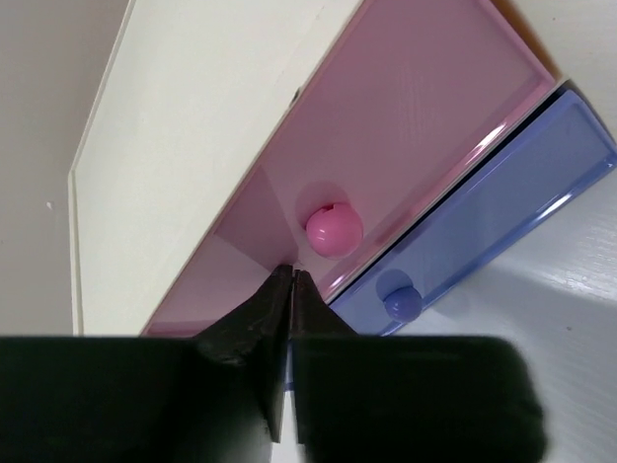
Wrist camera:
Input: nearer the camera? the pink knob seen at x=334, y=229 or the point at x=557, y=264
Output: the pink knob seen at x=334, y=229
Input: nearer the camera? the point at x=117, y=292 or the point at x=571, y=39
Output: the point at x=117, y=292
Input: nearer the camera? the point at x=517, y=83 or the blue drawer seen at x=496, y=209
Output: the point at x=517, y=83
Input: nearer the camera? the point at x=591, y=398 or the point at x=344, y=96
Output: the point at x=344, y=96
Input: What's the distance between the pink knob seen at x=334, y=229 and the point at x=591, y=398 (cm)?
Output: 14.2 centimeters
